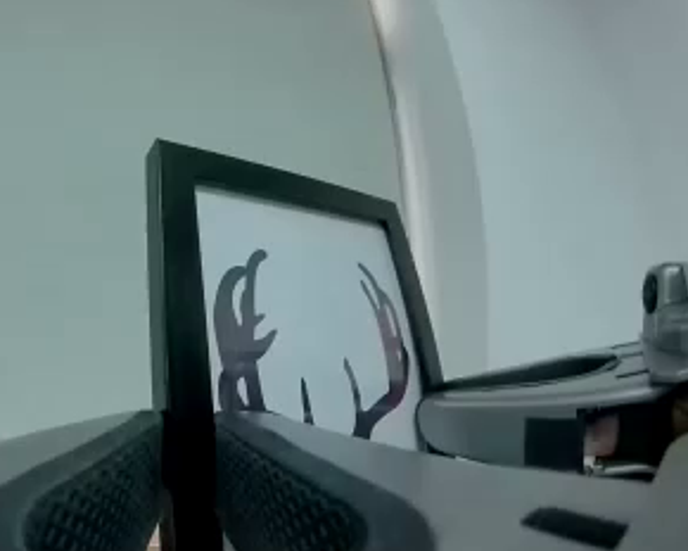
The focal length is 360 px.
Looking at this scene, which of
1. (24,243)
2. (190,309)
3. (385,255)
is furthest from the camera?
(24,243)

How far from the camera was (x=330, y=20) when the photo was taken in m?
0.91

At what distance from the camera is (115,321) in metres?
0.58

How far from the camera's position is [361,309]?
0.562 ft

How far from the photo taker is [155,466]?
91mm

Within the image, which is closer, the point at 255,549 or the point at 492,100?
the point at 255,549

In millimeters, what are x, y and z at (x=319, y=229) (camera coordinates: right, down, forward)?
(-11, -21, 163)

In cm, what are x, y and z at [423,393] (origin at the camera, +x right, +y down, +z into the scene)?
(4.1, 5.8, 19.0)

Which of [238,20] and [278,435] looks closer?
[278,435]

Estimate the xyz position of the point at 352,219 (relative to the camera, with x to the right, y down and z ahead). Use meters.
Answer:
(0.005, -0.027, 0.182)

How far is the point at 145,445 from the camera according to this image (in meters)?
0.09

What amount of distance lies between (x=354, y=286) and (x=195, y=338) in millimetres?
82

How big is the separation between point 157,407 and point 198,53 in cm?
87.3

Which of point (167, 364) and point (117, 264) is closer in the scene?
point (167, 364)

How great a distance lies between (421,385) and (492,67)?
0.93 meters

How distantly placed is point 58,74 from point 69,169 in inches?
9.79

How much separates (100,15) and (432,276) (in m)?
1.04

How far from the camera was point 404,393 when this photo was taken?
0.18 metres

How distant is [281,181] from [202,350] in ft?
0.26

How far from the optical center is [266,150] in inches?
30.30

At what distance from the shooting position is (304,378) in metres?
0.14

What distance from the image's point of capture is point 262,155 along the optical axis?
76.3cm

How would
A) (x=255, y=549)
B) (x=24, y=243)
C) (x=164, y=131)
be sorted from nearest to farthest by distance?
(x=255, y=549), (x=24, y=243), (x=164, y=131)
